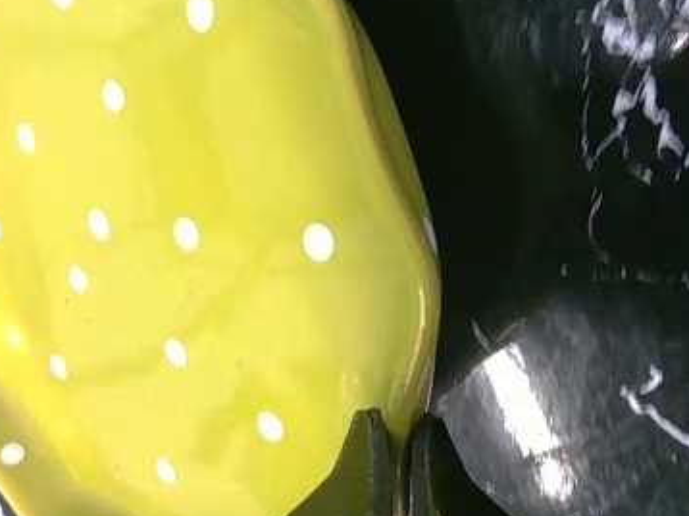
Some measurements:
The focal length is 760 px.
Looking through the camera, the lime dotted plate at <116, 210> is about 20.4 centimetres away.
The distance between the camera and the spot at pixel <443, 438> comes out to 12.4 centimetres.
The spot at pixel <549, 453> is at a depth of 18.5 centimetres.
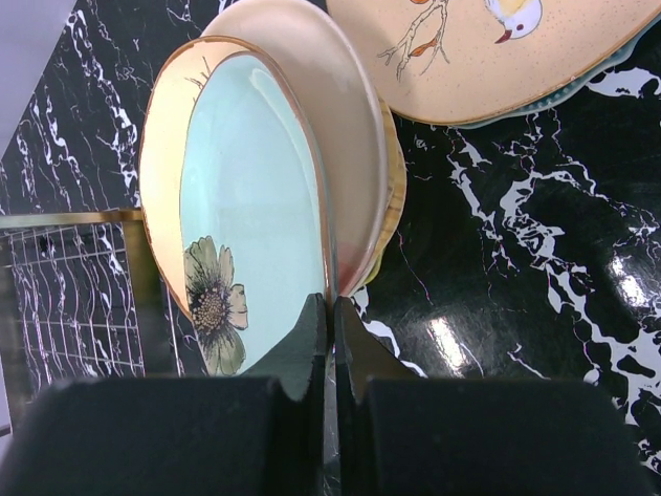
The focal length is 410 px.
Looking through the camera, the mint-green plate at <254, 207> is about 20.5 centimetres away.
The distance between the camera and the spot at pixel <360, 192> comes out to 19.9 centimetres.
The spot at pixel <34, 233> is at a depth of 65.9 centimetres.
